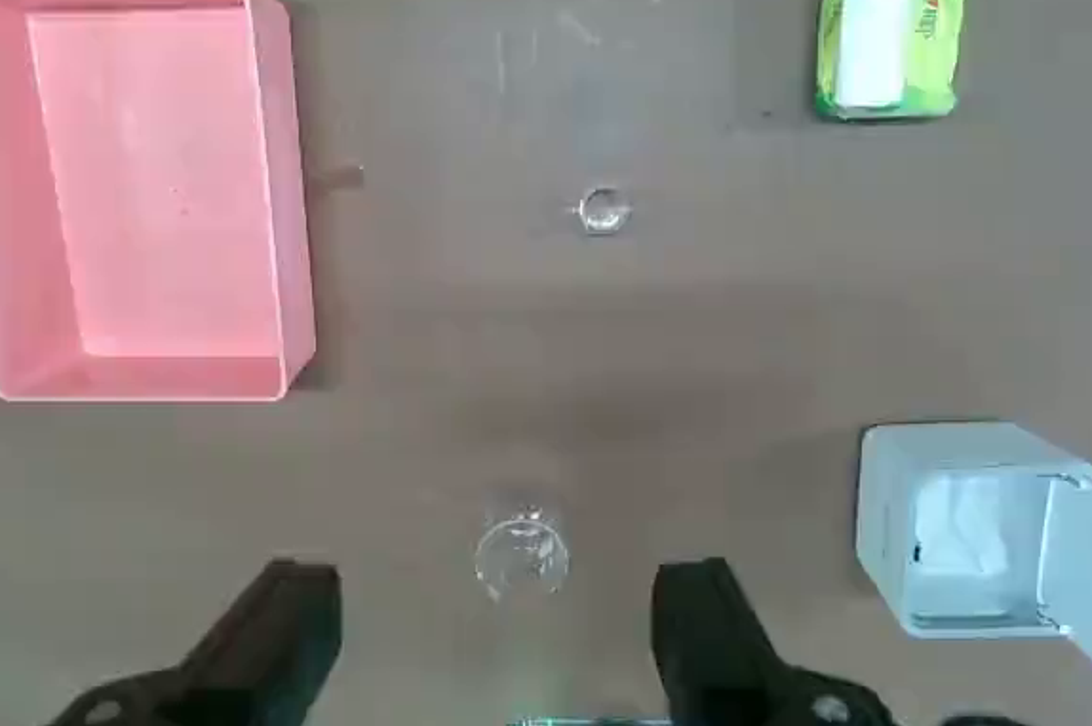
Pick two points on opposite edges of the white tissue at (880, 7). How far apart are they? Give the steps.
Real span ≈ 4.6 cm
Opposite edges: (844, 4), (910, 11)
Span in pixels = sqrt((910 - 844)^2 + (11 - 4)^2) = 66 px
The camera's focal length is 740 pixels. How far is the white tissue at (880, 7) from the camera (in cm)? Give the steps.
Depth = focal length * real span / span in pixels = 740 * 4.6 / 66 = 51.6 cm
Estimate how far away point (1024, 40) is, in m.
0.590
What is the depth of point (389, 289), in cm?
65.7
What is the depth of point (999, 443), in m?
0.604
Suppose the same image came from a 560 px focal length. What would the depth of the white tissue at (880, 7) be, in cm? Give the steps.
Depth = focal length * real span / span in pixels = 560 * 4.6 / 66 = 39.0 cm
